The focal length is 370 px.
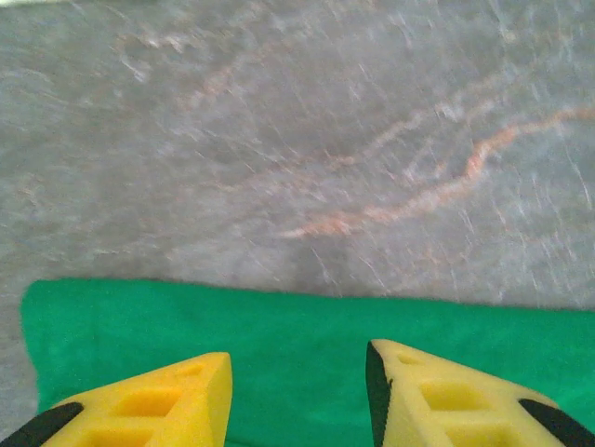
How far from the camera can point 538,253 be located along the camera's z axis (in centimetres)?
17.0

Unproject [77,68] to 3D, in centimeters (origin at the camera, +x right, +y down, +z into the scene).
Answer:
(-11.4, -8.2, 19.2)

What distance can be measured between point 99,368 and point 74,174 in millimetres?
97

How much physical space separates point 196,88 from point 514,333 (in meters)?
0.19

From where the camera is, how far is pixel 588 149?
6.79 inches

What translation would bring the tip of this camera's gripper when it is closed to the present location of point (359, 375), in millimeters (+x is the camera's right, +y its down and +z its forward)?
(29, 34, 71)

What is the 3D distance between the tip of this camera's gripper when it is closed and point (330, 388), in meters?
0.08

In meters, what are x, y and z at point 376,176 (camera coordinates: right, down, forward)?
(0.040, -0.023, 0.178)

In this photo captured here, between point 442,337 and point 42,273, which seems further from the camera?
point 42,273

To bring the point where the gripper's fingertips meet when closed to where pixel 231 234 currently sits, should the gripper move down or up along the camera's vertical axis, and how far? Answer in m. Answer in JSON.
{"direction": "up", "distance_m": 0.030}

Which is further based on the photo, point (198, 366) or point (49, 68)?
point (49, 68)

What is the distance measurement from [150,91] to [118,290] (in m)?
0.10

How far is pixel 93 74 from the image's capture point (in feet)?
0.63

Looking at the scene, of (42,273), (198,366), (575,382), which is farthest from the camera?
(42,273)

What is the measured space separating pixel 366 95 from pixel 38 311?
0.19 m

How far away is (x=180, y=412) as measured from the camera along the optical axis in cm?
6.2

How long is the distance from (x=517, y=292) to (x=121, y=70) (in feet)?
0.74

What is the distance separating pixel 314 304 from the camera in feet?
0.55

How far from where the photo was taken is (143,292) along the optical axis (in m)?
0.17

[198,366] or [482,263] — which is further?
[482,263]

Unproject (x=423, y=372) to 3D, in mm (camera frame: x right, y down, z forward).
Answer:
(26, 30, 74)

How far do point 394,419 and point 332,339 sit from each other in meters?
0.10

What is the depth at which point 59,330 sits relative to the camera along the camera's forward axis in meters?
0.17

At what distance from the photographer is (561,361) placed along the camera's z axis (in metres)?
0.16

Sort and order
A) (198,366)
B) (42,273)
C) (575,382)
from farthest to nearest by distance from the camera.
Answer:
1. (42,273)
2. (575,382)
3. (198,366)

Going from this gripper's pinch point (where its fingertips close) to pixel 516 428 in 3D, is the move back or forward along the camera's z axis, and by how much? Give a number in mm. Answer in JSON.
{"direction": "back", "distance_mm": 38}

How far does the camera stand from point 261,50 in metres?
0.19
